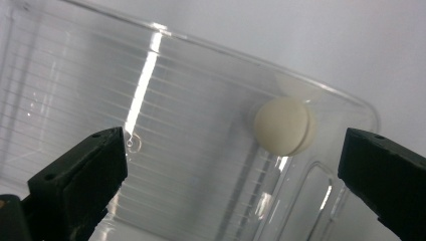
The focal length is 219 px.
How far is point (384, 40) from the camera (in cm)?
16.6
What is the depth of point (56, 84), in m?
0.183
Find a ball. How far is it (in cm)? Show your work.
Location: (284, 124)
Edges: (257, 140), (311, 113)
Apparent size = √((311 - 257)² + (140 - 113)²) = 60 px
True size ≈ 3.8 cm
Distance from the camera = focal length × true size / apparent size = 219 × 3.8 / 60 = 13.9 cm
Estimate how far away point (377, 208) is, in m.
0.068
